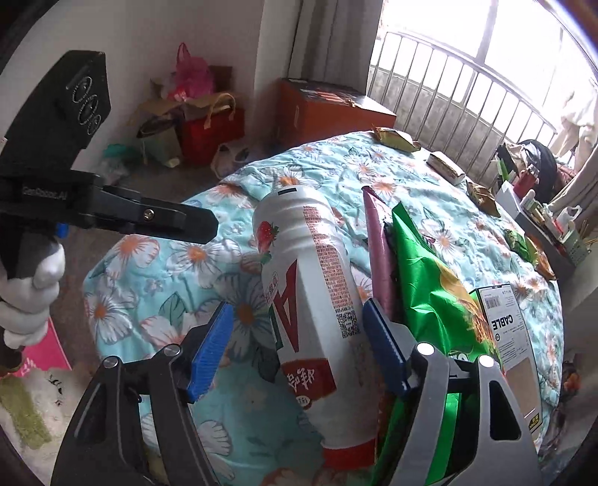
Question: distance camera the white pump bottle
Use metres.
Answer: Not in the image

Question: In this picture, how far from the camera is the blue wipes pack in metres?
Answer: Blue wipes pack not found

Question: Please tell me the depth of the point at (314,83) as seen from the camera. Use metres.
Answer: 1.027 meters

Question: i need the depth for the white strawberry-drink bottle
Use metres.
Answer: 0.110 meters

